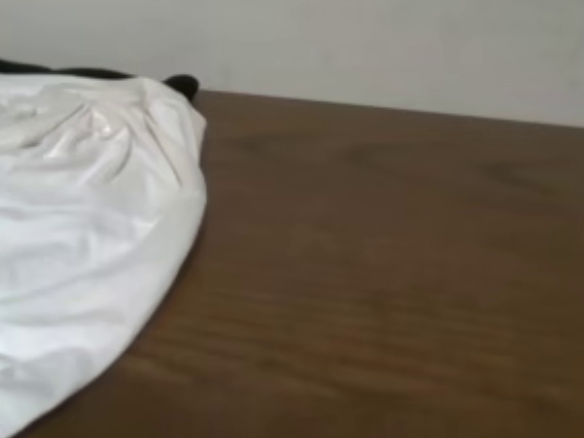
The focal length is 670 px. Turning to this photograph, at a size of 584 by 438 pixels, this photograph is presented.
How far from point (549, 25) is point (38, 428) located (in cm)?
51.3

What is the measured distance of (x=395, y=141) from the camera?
557 millimetres

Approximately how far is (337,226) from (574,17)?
308 millimetres

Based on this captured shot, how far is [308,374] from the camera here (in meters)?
0.331

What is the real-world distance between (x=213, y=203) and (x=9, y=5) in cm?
29.2

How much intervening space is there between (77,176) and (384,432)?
0.245 metres

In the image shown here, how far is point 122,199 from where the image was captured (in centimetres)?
41.8

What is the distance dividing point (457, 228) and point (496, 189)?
0.074 metres

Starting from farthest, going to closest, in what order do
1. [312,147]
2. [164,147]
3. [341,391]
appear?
[312,147] → [164,147] → [341,391]

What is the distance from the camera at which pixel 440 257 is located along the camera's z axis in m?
0.426

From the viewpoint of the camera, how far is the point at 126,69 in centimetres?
60.7

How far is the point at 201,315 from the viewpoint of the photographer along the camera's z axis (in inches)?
14.10

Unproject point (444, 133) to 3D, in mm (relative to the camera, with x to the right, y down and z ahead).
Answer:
(132, -75, 583)

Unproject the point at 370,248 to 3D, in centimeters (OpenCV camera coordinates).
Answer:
(4.9, 1.9, 42.7)

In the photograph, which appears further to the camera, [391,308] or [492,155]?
[492,155]

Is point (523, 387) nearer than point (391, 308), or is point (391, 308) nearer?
point (523, 387)

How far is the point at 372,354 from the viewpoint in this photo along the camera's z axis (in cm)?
34.8

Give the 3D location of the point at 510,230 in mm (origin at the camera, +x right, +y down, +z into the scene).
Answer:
(149, 8, 460)

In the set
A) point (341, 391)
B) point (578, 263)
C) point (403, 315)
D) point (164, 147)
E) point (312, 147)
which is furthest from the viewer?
point (312, 147)

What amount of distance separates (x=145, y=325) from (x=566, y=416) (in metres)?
0.212

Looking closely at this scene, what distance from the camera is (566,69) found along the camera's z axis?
60.1 cm

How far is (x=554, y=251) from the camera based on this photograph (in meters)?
0.446
